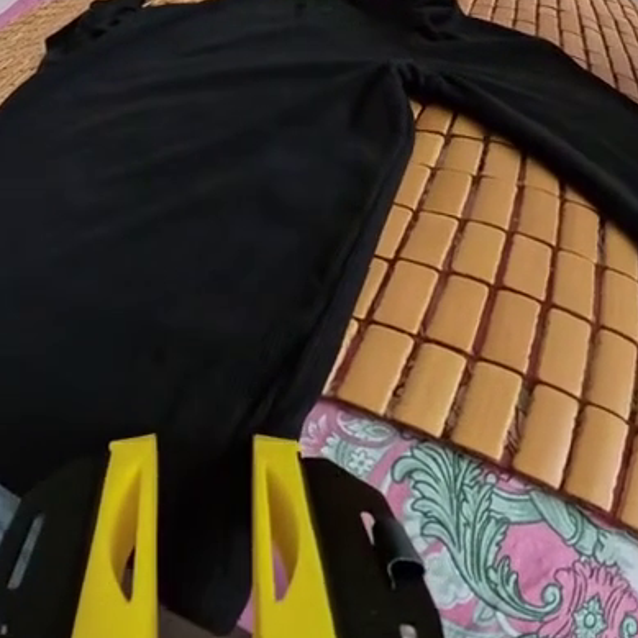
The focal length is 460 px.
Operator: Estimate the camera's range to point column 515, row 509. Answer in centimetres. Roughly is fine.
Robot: around 17 cm
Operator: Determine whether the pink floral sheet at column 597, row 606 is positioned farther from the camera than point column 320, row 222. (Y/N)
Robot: N
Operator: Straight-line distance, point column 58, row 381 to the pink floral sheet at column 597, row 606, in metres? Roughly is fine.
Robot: around 0.29 m
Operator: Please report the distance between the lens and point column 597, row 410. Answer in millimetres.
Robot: around 188 mm
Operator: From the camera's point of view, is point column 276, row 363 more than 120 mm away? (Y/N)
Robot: Y
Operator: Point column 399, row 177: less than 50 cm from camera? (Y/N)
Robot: Y
